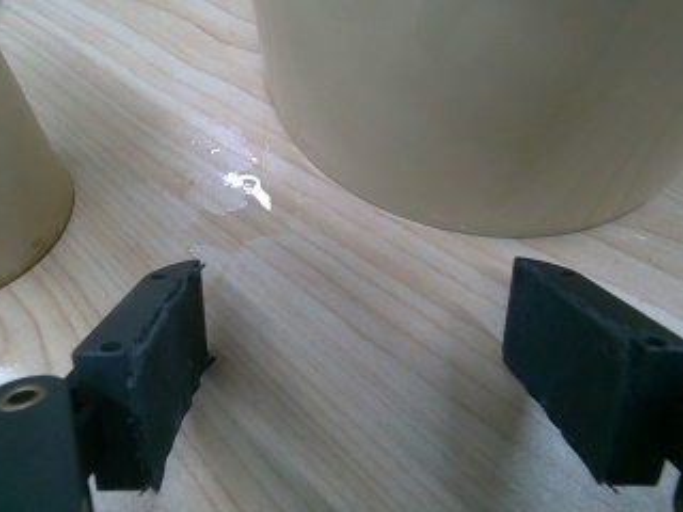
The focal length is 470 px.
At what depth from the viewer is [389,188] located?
0.389 ft

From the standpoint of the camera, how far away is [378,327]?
0.110 meters

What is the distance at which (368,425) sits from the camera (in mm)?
98

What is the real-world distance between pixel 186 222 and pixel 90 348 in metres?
0.065

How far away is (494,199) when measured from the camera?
0.111 m

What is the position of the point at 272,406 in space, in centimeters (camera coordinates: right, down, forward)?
(-1.5, 3.2, 9.9)

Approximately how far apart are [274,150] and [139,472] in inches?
3.77

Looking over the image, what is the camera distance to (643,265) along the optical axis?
0.121 meters

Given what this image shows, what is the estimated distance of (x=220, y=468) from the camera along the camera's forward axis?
0.092 m

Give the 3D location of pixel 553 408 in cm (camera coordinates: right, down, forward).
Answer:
(3.5, 2.5, 7.7)

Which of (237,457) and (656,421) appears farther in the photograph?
(237,457)

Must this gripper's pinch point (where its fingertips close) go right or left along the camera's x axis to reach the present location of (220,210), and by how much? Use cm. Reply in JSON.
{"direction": "left", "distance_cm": 3.5}

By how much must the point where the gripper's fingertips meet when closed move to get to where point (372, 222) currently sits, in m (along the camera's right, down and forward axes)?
(0.006, -0.015, 0.012)

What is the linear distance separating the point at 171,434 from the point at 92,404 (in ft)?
0.052

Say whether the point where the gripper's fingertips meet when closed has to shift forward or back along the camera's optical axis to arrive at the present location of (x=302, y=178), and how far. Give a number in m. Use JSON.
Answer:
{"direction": "forward", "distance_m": 0.018}

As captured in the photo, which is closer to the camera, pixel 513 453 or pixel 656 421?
pixel 656 421

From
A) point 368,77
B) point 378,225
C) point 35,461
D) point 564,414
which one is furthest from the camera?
point 378,225

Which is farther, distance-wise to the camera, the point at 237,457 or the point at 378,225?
the point at 378,225

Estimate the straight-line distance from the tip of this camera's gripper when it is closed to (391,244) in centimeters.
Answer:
1.6

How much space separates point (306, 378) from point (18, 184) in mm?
78

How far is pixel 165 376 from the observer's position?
2.74 inches

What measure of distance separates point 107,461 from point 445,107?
84 mm

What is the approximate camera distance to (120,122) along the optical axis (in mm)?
139

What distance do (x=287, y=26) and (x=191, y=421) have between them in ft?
0.299

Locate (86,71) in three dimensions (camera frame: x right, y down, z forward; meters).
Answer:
(-0.085, -0.062, 0.150)

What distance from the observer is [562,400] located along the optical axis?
2.96 inches

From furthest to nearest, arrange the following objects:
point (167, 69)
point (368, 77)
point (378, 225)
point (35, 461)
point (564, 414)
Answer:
point (167, 69)
point (378, 225)
point (368, 77)
point (564, 414)
point (35, 461)
